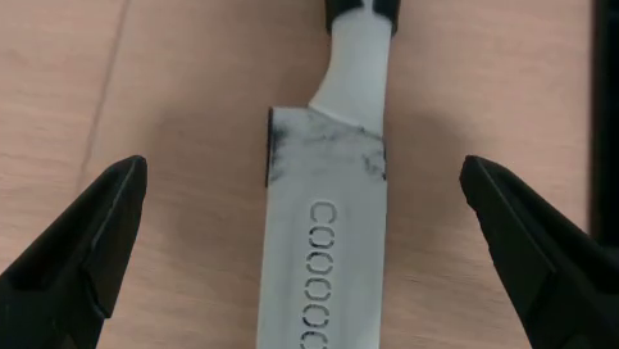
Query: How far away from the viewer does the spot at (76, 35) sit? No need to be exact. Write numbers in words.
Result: eighteen centimetres
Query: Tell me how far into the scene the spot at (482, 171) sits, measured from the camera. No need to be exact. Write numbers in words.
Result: twelve centimetres
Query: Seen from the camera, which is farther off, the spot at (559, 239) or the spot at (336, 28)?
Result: the spot at (336, 28)
